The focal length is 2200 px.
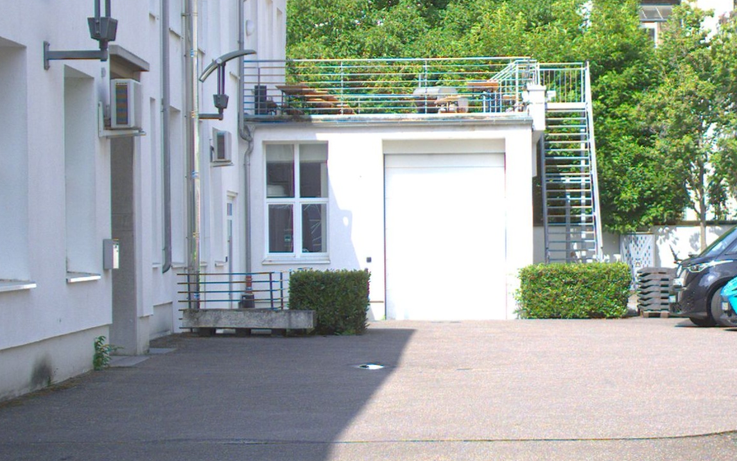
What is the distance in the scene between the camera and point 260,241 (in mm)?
44117

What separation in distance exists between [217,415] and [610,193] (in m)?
32.1

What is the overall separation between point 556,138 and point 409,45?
21.6 meters

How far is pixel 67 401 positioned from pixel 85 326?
3.01 m

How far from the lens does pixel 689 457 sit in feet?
46.4

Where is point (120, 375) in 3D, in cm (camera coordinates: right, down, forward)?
(-253, 147, 2250)

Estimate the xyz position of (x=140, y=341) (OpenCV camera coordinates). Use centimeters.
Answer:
(-282, 137, 2731)

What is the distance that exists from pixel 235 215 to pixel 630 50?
17.2 metres

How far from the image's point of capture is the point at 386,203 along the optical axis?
44.1 m

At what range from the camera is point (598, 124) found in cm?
5245

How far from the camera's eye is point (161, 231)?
90.2ft

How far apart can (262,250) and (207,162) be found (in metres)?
8.57

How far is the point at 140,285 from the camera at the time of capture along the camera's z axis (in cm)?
2732

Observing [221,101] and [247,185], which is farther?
[247,185]

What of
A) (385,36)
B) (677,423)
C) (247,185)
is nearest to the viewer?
(677,423)

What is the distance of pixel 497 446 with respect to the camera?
14.8 m

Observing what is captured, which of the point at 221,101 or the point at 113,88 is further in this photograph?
the point at 221,101

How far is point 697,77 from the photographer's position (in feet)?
182

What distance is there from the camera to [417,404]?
18848 mm

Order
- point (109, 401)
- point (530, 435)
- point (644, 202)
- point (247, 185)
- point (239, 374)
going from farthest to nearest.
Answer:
point (644, 202)
point (247, 185)
point (239, 374)
point (109, 401)
point (530, 435)

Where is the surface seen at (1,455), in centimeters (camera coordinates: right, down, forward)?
(-248, 151, 1492)

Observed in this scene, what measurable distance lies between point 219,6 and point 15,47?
18373mm
